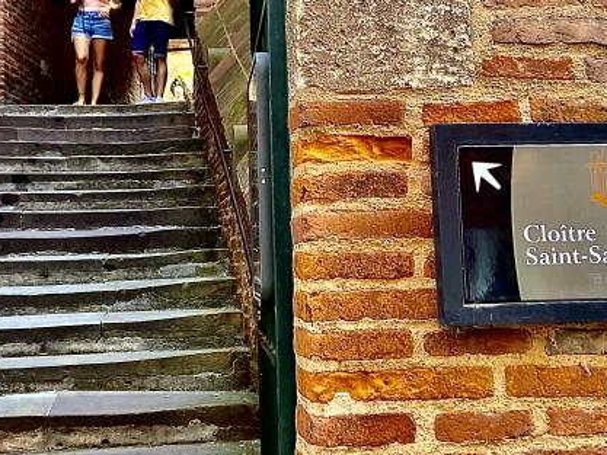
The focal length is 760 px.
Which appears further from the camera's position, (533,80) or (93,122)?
(93,122)

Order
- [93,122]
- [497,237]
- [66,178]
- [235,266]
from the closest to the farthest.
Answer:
[497,237], [235,266], [66,178], [93,122]

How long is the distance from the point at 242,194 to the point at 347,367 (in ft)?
6.75

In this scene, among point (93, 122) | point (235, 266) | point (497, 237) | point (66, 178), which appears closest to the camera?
point (497, 237)

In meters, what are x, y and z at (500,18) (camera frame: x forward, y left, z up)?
(1.58, -0.41, 0.44)

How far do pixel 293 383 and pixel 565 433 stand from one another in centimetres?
60

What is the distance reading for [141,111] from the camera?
729 centimetres

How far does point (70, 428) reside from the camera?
11.1ft

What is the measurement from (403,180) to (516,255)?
27 cm

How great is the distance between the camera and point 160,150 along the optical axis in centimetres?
645

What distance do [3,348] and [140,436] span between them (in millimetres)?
1018

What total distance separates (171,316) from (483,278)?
112 inches

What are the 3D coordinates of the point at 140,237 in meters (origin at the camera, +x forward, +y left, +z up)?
(4.99, 1.07, -0.06)

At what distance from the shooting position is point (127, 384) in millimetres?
3766

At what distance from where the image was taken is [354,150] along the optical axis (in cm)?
154

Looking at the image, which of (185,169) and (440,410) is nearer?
(440,410)

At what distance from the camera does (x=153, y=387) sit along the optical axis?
377cm

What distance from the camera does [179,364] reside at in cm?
381

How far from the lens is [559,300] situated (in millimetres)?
1551

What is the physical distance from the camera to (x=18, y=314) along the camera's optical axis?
433 centimetres

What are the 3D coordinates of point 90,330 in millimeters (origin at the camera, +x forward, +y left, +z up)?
(4025, 1117, -538)

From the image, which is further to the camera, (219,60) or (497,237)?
(219,60)
